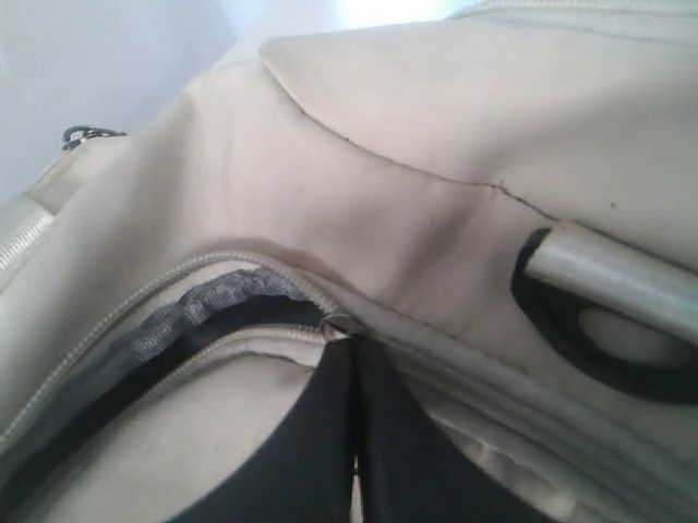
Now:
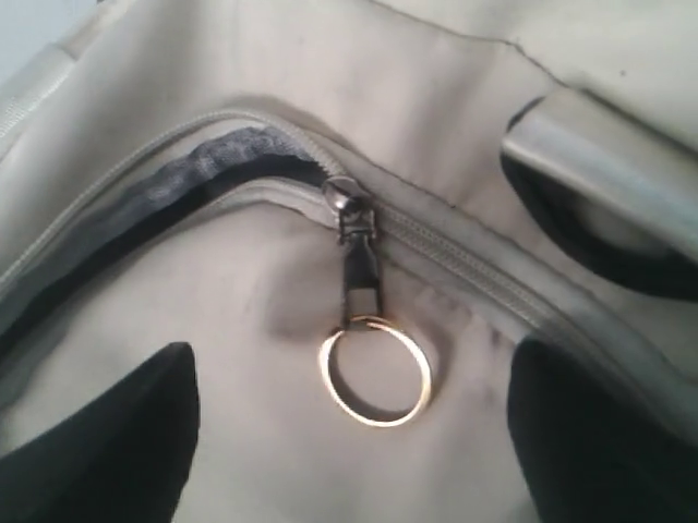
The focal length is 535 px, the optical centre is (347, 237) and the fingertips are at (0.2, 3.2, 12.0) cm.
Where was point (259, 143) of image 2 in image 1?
[249, 284]
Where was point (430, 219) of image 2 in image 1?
[431, 350]
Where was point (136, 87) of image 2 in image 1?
[122, 238]
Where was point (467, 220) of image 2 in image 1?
[470, 350]
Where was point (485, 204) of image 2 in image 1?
[488, 334]
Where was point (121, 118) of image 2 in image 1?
[106, 270]
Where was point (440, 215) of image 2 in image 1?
[441, 346]
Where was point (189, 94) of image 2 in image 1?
[175, 241]
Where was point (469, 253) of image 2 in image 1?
[474, 381]
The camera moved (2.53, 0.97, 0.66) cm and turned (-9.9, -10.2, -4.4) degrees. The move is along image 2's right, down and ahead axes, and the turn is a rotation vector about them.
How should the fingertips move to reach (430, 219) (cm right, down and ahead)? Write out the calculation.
Match in image 1: (431, 350)
Lens distortion: small
Corrected for the turn = (431, 350) rotated by (9.9, 10.2, 4.4) degrees = (524, 269)
Shift in x = 524 − 430 = 94 px
Pixels from centre = 524 − 347 = 177 px
Depth = (focal length × move right − pixels from centre × move ahead) / shift = (535 × 2.53 − 177 × 0.66) / 94 = (1353.55 − 116.82) / 94 = 1236.73 / 94 = 13.2 cm
Right of the camera = (x − centre x) × depth / focal length = (430 − 347) × 13.2 / 535 = 2.0 cm
Down from the camera = (y − centre y) × depth / focal length = (219 − 237) × 13.2 / 535 = -0.4 cm
From the fingertips = (right, down, depth) − fingertips = (2.0, -0.4, 13.2) − (0.2, 3.2, 12.0) = (1.8, -3.6, 1.2) cm
Between the fingers? no
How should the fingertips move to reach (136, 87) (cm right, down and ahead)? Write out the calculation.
Match in image 1: (122, 238)
Lens distortion: small
Corrected for the turn = (122, 238) rotated by (9.9, 10.2, 4.4) degrees = (229, 134)
Shift in x = 229 − 136 = 93 px
Pixels from centre = 229 − 347 = -118 px
Depth = (focal length × move right − pixels from centre × move ahead) / shift = (535 × 2.53 − (-118) × 0.66) / 93 = (1353.55 − (-77.88)) / 93 = 1431.43 / 93 = 15.4 cm
Right of the camera = (x − centre x) × depth / focal length = (136 − 347) × 15.4 / 535 = -6.1 cm
Down from the camera = (y − centre y) × depth / focal length = (87 − 237) × 15.4 / 535 = -4.3 cm
From the fingertips = (right, down, depth) − fingertips = (-6.1, -4.3, 15.4) − (0.2, 3.2, 12.0) = (-6.3, -7.5, 3.4) cm
Between the fingers? no
